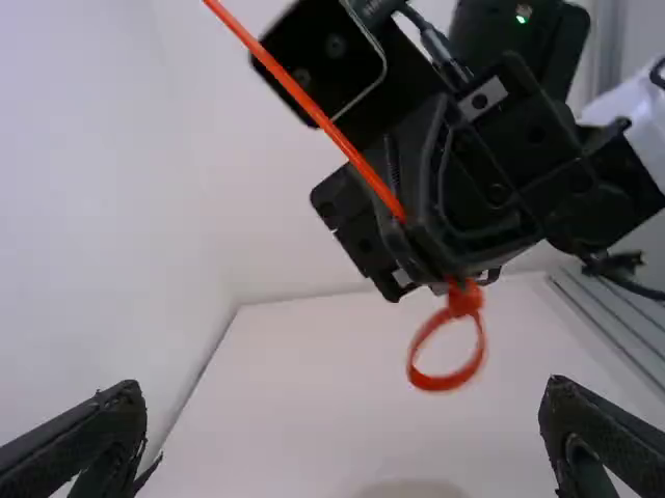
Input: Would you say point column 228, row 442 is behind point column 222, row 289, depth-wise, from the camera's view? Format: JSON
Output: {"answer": false}
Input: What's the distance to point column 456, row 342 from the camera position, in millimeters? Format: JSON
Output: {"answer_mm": 689}
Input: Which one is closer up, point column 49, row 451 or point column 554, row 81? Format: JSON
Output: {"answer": "point column 49, row 451"}
